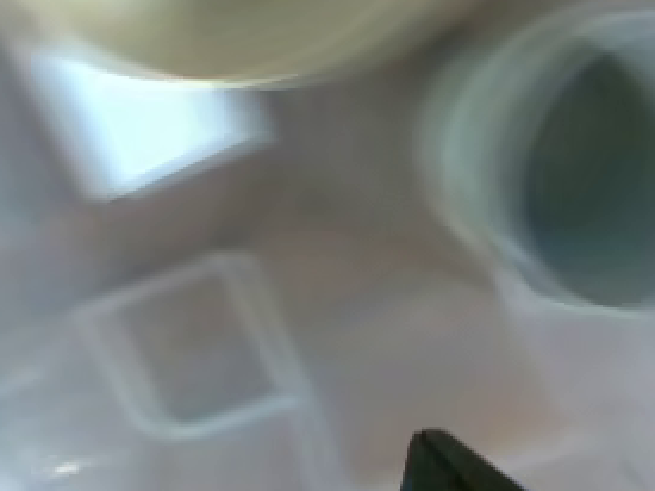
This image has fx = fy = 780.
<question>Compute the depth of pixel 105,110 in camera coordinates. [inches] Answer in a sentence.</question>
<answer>The z-distance from the camera to pixel 105,110 is 12.4 inches.</answer>
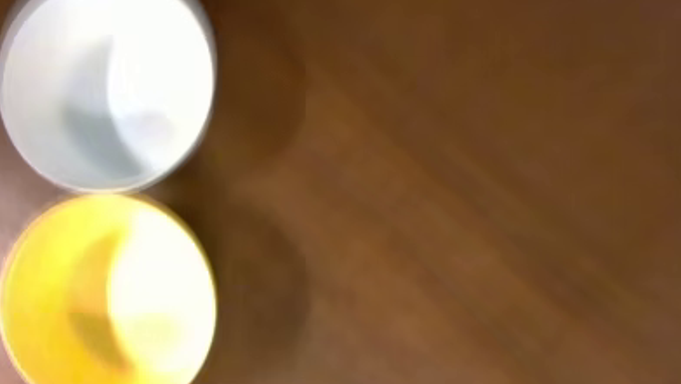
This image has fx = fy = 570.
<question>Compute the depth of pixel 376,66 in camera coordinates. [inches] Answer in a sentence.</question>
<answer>The z-distance from the camera to pixel 376,66 is 13.3 inches.</answer>
